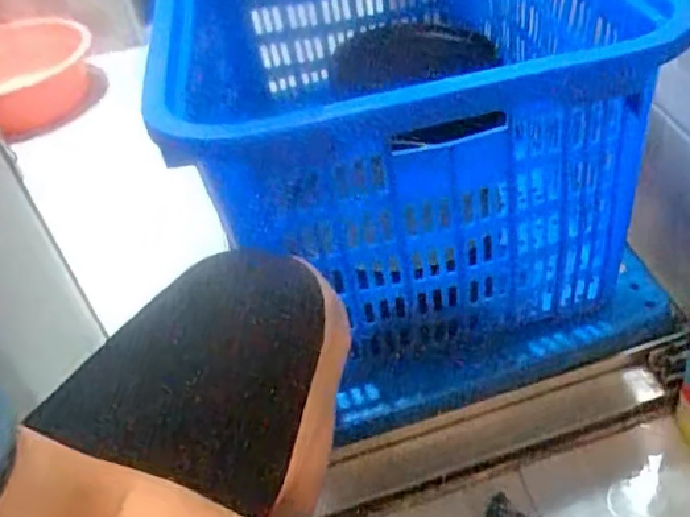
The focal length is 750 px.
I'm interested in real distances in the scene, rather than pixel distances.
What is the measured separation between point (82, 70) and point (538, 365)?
1.40 meters

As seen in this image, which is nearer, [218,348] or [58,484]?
[58,484]

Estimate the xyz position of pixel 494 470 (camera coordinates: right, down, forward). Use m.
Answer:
(0.181, 0.256, 0.905)

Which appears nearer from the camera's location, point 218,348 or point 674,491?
point 218,348

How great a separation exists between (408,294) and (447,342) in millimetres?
80

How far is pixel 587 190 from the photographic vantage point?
701 millimetres

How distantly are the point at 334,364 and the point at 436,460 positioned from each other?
0.43m

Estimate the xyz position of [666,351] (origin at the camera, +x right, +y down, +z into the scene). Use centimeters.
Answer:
(40.8, 11.9, 91.7)

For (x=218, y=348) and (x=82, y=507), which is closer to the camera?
(x=82, y=507)

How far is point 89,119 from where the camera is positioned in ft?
6.76

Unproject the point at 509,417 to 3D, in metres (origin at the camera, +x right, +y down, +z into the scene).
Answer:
(0.204, 0.196, 0.920)

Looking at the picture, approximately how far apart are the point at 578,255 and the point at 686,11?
0.27 m

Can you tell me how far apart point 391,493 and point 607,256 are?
378 mm

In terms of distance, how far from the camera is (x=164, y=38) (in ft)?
3.86

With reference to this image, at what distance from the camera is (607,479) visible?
0.88 metres

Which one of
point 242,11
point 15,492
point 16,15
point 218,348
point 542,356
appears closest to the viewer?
point 15,492

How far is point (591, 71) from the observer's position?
575mm

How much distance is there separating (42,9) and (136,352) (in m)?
1.58

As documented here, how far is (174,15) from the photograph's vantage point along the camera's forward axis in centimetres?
115.0

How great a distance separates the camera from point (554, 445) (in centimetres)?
90.8

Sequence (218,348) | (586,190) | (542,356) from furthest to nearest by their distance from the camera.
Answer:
(542,356), (586,190), (218,348)

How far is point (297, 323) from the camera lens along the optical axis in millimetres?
487

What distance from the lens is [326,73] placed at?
1.20 meters
